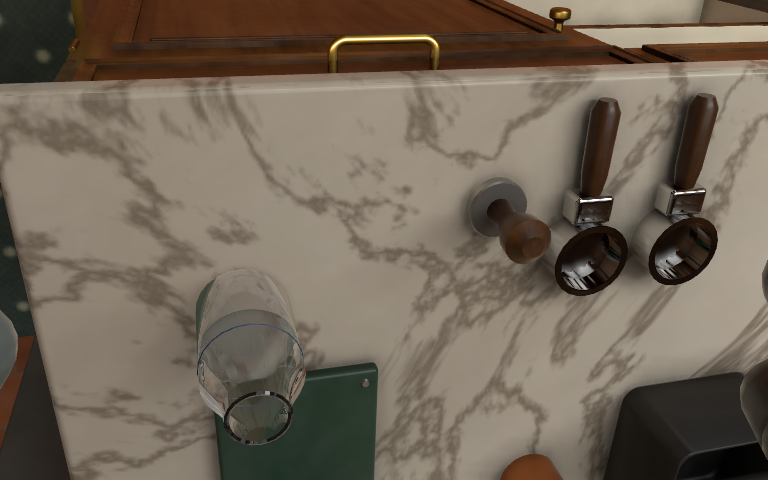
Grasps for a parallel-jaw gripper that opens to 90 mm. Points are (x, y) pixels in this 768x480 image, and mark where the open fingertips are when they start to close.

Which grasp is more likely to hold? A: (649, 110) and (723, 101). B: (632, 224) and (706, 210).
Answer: B

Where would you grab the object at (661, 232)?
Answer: [[650, 190], [703, 184]]

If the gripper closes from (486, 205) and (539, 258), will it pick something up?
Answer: Yes

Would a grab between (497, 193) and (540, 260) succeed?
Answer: Yes

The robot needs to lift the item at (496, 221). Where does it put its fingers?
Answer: [[487, 253], [543, 203]]

